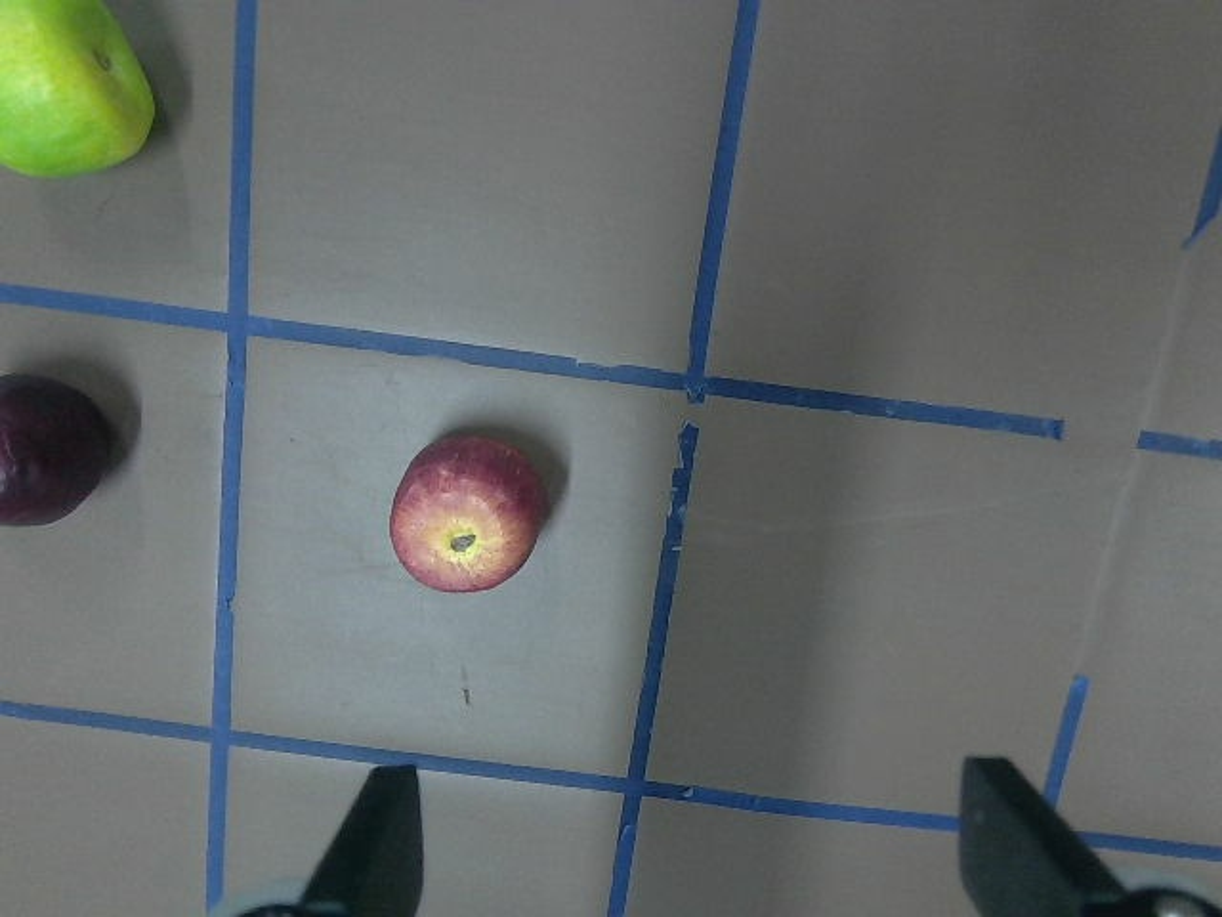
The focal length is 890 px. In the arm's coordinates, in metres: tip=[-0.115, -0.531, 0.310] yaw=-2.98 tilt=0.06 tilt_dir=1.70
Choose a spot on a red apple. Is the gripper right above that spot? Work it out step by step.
Red apple: pixel (468, 511)
Going straight down, the gripper lands at: (644, 464)
Error right in the picture: about -0.084 m
Error up in the picture: about -0.010 m
Picture right, in the arm's axes = (cos(yaw), sin(yaw)) = (cos(-2.98), sin(-2.98)) = (-0.987, -0.161)
Picture up, in the arm's axes = (-sin(yaw), cos(yaw)) = (0.161, -0.987)
Move = error right * picture right + error up * picture up = -0.084 * (-0.987, -0.161) + (-0.010) * (0.161, -0.987) = (0.081, 0.023) m
Target = tip + move = (-0.115, -0.531) + (0.081, 0.023) = (-0.034, -0.508) m
Distance to move = sqrt(0.081^2 + 0.023^2) = 0.084 m
Lined up (within 0.02 m)? 0.084 >= 0.02, so no
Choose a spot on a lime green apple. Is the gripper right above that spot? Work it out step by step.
Lime green apple: pixel (73, 85)
Going straight down, the gripper lands at: (644, 464)
Error right in the picture: about -0.241 m
Error up in the picture: about 0.181 m
Picture right, in the arm's axes = (cos(yaw), sin(yaw)) = (cos(-2.98), sin(-2.98)) = (-0.987, -0.161)
Picture up, in the arm's axes = (-sin(yaw), cos(yaw)) = (0.161, -0.987)
Move = error right * picture right + error up * picture up = -0.241 * (-0.987, -0.161) + 0.181 * (0.161, -0.987) = (0.267, -0.140) m
Target = tip + move = (-0.115, -0.531) + (0.267, -0.140) = (0.152, -0.671) m
Distance to move = sqrt(0.267^2 + (-0.140)^2) = 0.301 m
Lined up (within 0.02 m)? 0.301 >= 0.02, so no
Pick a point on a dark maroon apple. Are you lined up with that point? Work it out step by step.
Dark maroon apple: pixel (52, 430)
Going straight down, the gripper lands at: (644, 464)
Error right in the picture: about -0.284 m
Error up in the picture: about 0.031 m
Picture right, in the arm's axes = (cos(yaw), sin(yaw)) = (cos(-2.98), sin(-2.98)) = (-0.987, -0.161)
Picture up, in the arm's axes = (-sin(yaw), cos(yaw)) = (0.161, -0.987)
Move = error right * picture right + error up * picture up = -0.284 * (-0.987, -0.161) + 0.031 * (0.161, -0.987) = (0.285, 0.015) m
Target = tip + move = (-0.115, -0.531) + (0.285, 0.015) = (0.170, -0.516) m
Distance to move = sqrt(0.285^2 + 0.015^2) = 0.285 m
Lined up (within 0.02 m)? 0.285 >= 0.02, so no
